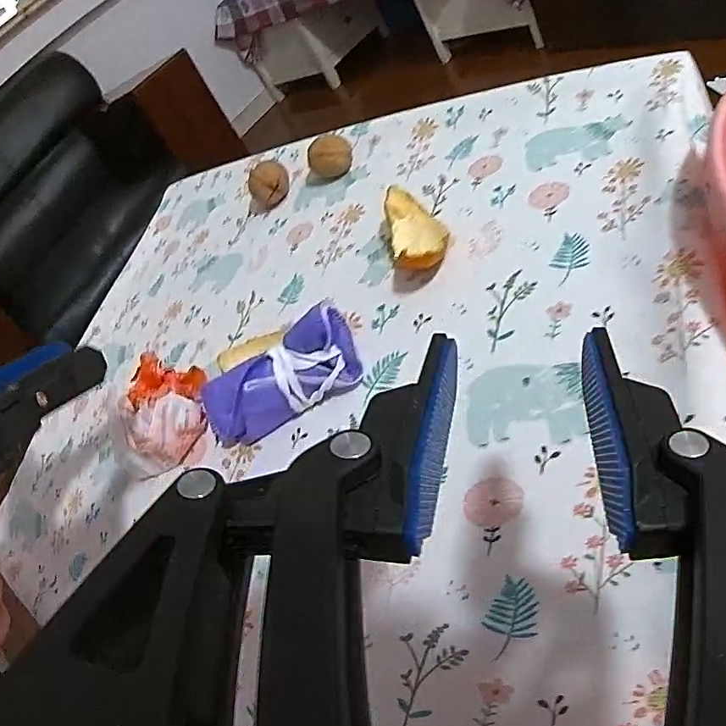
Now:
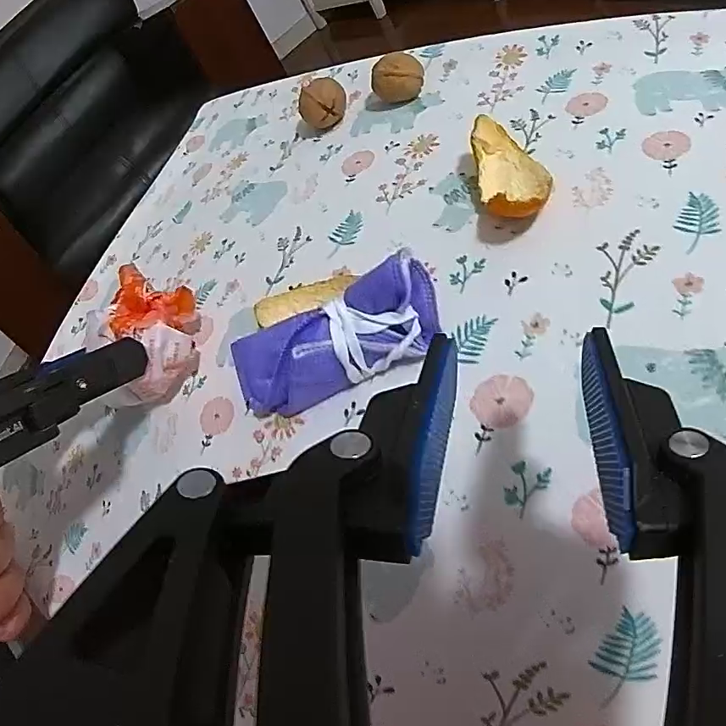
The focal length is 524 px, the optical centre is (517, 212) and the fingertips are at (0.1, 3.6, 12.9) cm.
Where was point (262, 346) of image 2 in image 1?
[222, 386]
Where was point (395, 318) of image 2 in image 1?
[323, 355]
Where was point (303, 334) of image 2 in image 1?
[252, 373]
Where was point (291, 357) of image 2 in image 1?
[244, 391]
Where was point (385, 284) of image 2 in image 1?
[311, 327]
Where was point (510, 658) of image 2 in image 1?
[420, 622]
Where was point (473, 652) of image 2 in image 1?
[392, 619]
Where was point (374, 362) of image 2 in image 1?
[310, 393]
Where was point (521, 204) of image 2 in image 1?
[422, 258]
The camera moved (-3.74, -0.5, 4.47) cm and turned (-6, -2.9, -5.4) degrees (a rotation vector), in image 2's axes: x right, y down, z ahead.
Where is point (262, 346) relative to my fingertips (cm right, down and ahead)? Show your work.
In image 1: (222, 386)
Lens distortion: too large to triangulate
Depth by eye ≈ 19.2 cm
Right of the camera ≈ -10.5 cm
Down from the camera ≈ 5.5 cm
Offset = (right, down, depth) - fingertips = (-10.5, 5.5, 19.2) - (0.1, 3.6, 12.9) = (-10.6, 1.9, 6.3) cm
If I closed now, would that point be between the fingertips? no
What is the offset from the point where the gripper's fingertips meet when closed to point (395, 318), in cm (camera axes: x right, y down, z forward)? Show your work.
In image 1: (323, 355)
Lens distortion: too large to triangulate
Depth by eye ≈ 18.6 cm
Right of the camera ≈ -4.5 cm
Down from the camera ≈ 3.9 cm
Offset = (right, down, depth) - fingertips = (-4.5, 3.9, 18.6) - (0.1, 3.6, 12.9) = (-4.6, 0.3, 5.7) cm
If I closed now, would that point be between the fingertips? no
